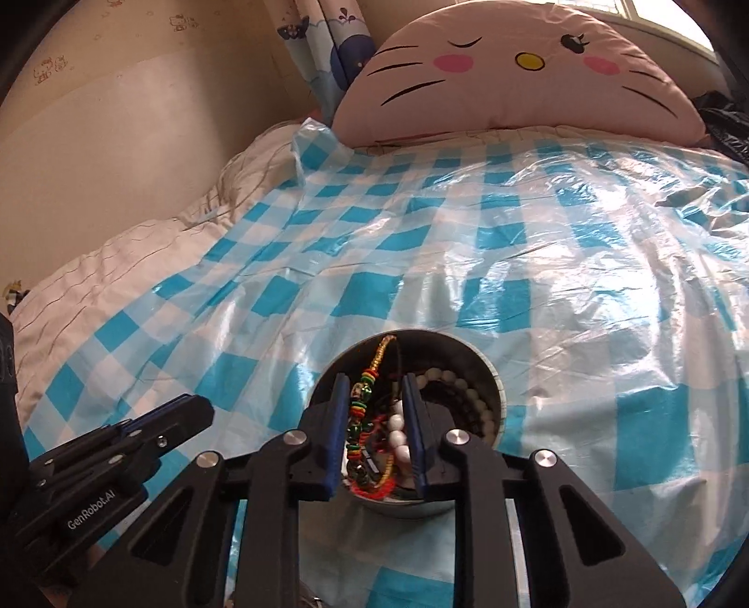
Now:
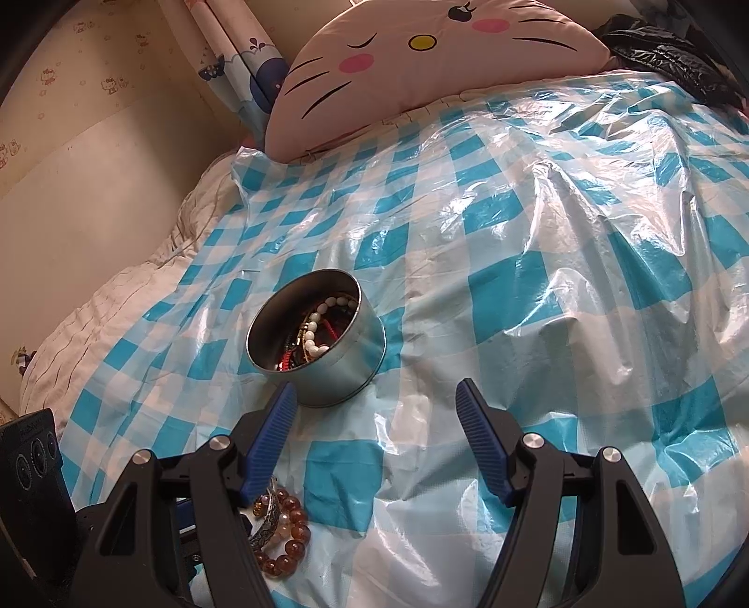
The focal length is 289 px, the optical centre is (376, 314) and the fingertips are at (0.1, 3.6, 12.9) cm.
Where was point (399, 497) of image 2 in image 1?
out of view
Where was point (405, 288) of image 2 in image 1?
[528, 379]
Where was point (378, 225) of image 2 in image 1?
[486, 268]
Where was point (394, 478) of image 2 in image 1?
out of view
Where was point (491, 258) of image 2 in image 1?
[638, 377]
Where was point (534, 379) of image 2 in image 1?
[655, 541]
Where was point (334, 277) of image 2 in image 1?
[443, 342]
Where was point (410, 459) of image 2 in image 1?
out of view
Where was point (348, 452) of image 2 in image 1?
[435, 595]
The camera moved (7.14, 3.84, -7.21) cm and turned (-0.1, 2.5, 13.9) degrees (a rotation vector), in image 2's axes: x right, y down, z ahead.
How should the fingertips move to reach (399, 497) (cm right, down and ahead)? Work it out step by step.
In image 1: out of view, so can't triangulate
Depth ≈ 12.7 cm
Right of the camera ≈ 1.2 cm
Down from the camera ≈ 9.5 cm
From the fingertips = (right, down, depth) − fingertips = (1.2, 9.5, 12.7) − (0.1, 3.6, 12.9) = (1.1, 5.9, -0.2) cm
Would closing now pinch that exact spot? no
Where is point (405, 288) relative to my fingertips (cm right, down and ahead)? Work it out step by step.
In image 1: (528, 379)
Lens distortion: too large to triangulate
Depth ≈ 23.3 cm
Right of the camera = (x − centre x) × depth ÷ focal length = (405 − 376) × 23.3 ÷ 289 = 2.3 cm
Down from the camera = (y − centre y) × depth ÷ focal length = (288 − 314) × 23.3 ÷ 289 = -2.1 cm
From the fingertips = (right, down, depth) − fingertips = (2.3, -2.1, 23.3) − (0.1, 3.6, 12.9) = (2.2, -5.7, 10.4) cm
Would closing now pinch that exact spot? no
